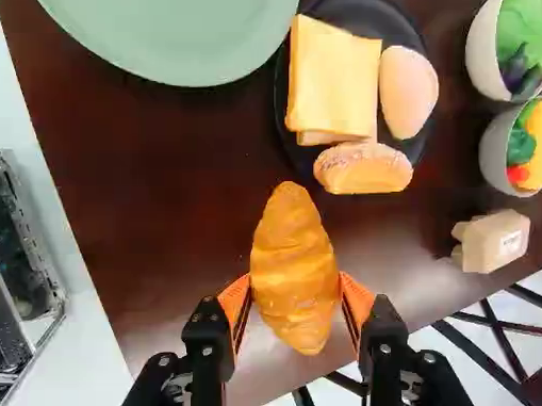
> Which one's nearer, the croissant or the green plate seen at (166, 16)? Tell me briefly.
The croissant is the nearer one.
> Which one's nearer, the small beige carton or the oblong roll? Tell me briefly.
The oblong roll is the nearer one.
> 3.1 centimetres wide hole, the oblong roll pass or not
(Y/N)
N.
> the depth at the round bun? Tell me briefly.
The round bun sits about 31.0 centimetres away.
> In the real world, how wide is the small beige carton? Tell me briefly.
It measures about 13.7 centimetres.
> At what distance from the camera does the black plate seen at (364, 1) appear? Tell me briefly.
Maybe 30.3 centimetres.
